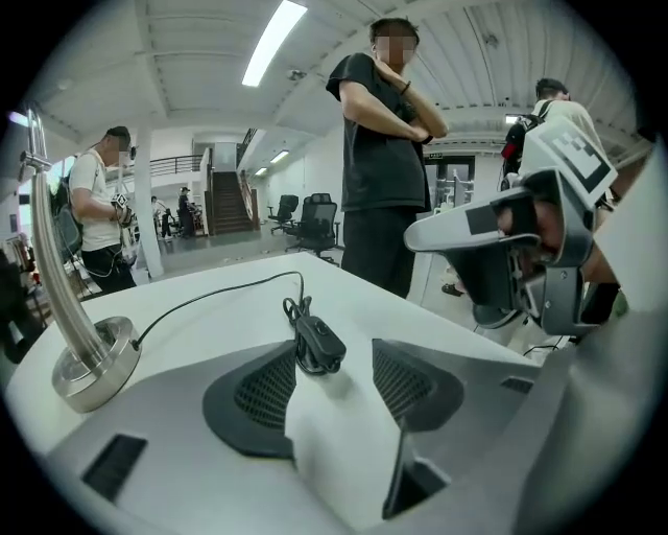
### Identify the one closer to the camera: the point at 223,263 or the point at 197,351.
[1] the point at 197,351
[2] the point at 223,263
[1]

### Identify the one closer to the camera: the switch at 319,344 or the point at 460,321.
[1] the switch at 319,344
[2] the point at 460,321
[1]

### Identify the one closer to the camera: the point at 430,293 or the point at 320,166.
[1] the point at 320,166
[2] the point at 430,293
[2]

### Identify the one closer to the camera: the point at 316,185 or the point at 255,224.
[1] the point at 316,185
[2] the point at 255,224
[1]

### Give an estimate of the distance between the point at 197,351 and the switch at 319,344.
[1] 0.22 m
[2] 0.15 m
[2]

